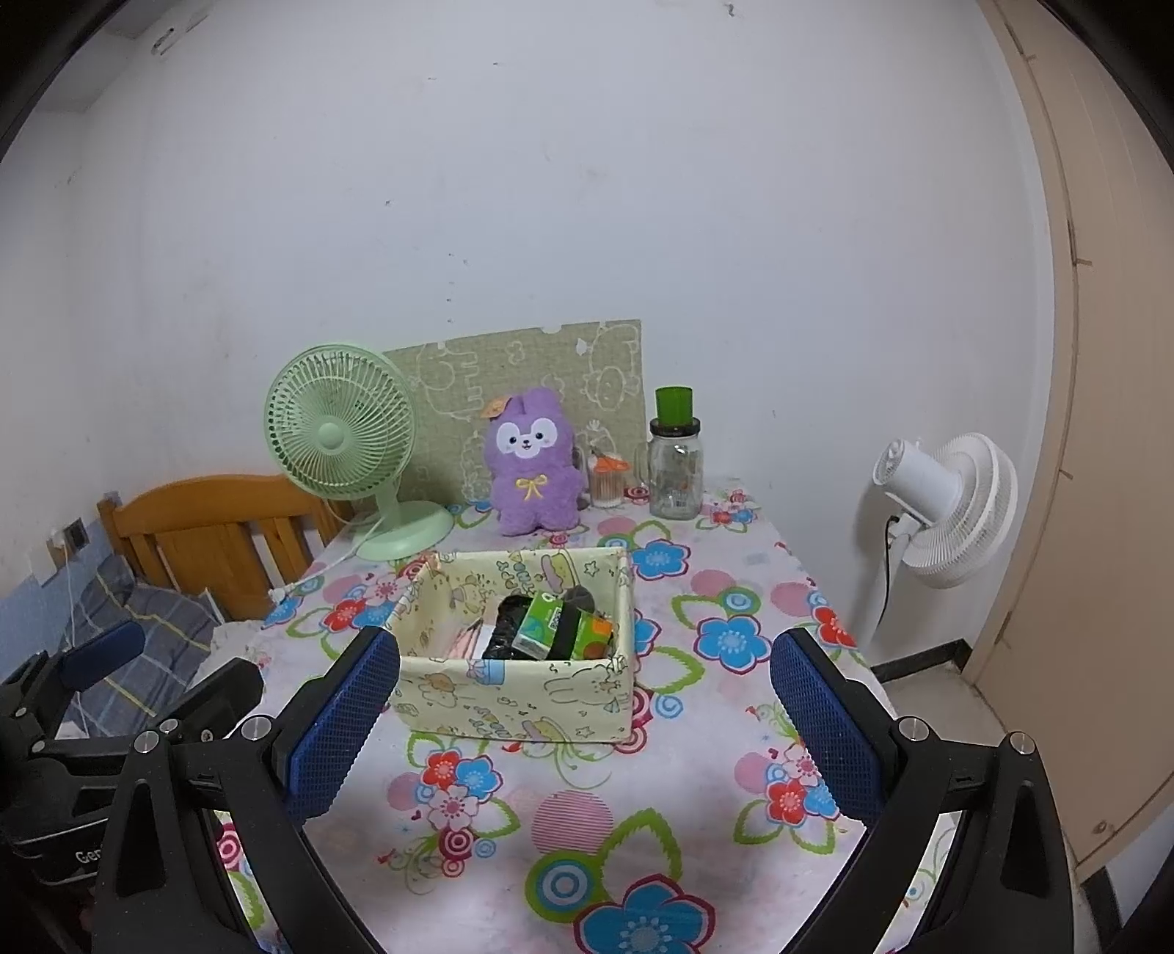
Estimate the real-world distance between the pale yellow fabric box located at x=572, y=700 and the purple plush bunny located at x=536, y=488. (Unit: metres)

approximately 0.385 metres

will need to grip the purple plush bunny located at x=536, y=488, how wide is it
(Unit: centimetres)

approximately 12.8 centimetres

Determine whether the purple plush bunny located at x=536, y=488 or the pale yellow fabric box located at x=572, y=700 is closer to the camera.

the pale yellow fabric box

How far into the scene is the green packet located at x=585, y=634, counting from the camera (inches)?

approximately 14.4 inches

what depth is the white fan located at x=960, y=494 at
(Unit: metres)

approximately 0.570 metres

